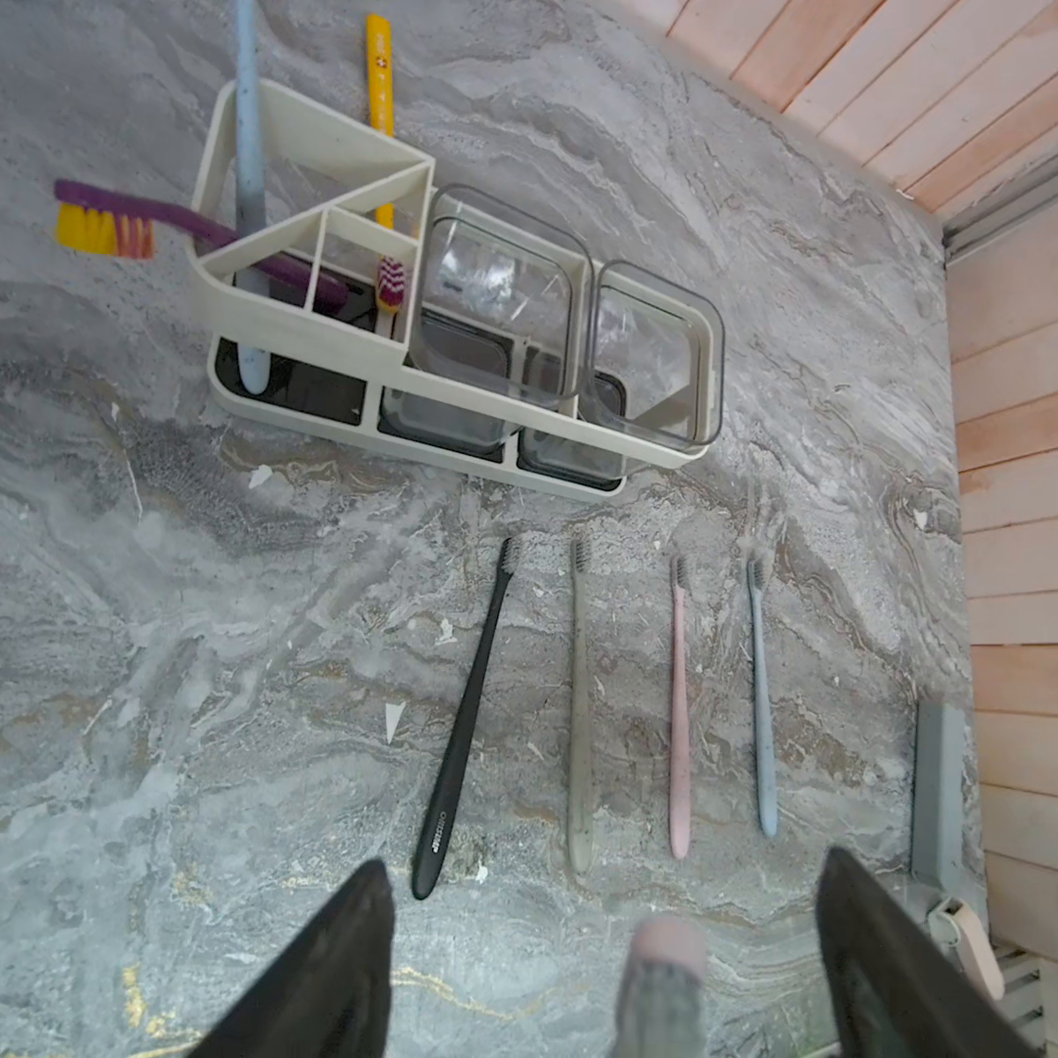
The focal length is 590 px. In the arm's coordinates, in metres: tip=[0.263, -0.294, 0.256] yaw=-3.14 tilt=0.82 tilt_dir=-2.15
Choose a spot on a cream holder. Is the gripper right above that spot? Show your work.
Cream holder: pixel (297, 320)
Spot straight below the gripper: (361, 731)
Offset right in the picture ~ -0.048 m
Offset up in the picture ~ 0.140 m
Picture right, in the arm's axes = (cos(yaw), sin(yaw)) = (cos(-3.14), sin(-3.14)) = (-1.000, -0.002)
Picture up, in the arm's axes = (-sin(yaw), cos(yaw)) = (0.002, -1.000)
Move = offset right * picture right + offset up * picture up = -0.048 * (-1.000, -0.002) + 0.140 * (0.002, -1.000) = (0.048, -0.140) m
Target = tip + move = (0.263, -0.294) + (0.048, -0.140) = (0.311, -0.434) m
Length of the move = sqrt(0.048**2 + (-0.140)**2) = 0.148 m
Lined up (within 0.02 m)? 0.148 >= 0.02, so no
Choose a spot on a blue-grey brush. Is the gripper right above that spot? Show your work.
Blue-grey brush: pixel (249, 183)
Spot straight below the gripper: (361, 731)
Offset right in the picture ~ -0.067 m
Offset up in the picture ~ 0.185 m
Picture right, in the arm's axes = (cos(yaw), sin(yaw)) = (cos(-3.14), sin(-3.14)) = (-1.000, -0.002)
Picture up, in the arm's axes = (-sin(yaw), cos(yaw)) = (0.002, -1.000)
Move = offset right * picture right + offset up * picture up = -0.067 * (-1.000, -0.002) + 0.185 * (0.002, -1.000) = (0.067, -0.185) m
Target = tip + move = (0.263, -0.294) + (0.067, -0.185) = (0.330, -0.479) m
Length of the move = sqrt(0.067**2 + (-0.185)**2) = 0.197 m
Lined up (within 0.02 m)? 0.197 >= 0.02, so no
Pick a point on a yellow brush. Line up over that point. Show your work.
Yellow brush: pixel (379, 82)
Spot straight below the gripper: (361, 731)
Offset right in the picture ~ -0.017 m, ignoring height (the point only appears right of the landing spot because of the viewpoint)
Offset up in the picture ~ 0.330 m
Picture right, in the arm's axes = (cos(yaw), sin(yaw)) = (cos(-3.14), sin(-3.14)) = (-1.000, -0.002)
Picture up, in the arm's axes = (-sin(yaw), cos(yaw)) = (0.002, -1.000)
Move = offset right * picture right + offset up * picture up = -0.017 * (-1.000, -0.002) + 0.330 * (0.002, -1.000) = (0.018, -0.330) m
Target = tip + move = (0.263, -0.294) + (0.018, -0.330) = (0.281, -0.624) m
Length of the move = sqrt(0.018**2 + (-0.330)**2) = 0.330 m
Already lined up (within 0.02 m)? 0.330 >= 0.02, so no
